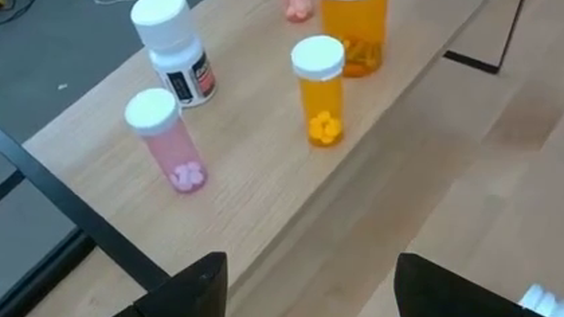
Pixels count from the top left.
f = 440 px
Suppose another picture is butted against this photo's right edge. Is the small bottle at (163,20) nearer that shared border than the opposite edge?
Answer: No.
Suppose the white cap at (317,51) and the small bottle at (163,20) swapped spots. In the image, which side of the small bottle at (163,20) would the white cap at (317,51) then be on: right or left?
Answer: Left.
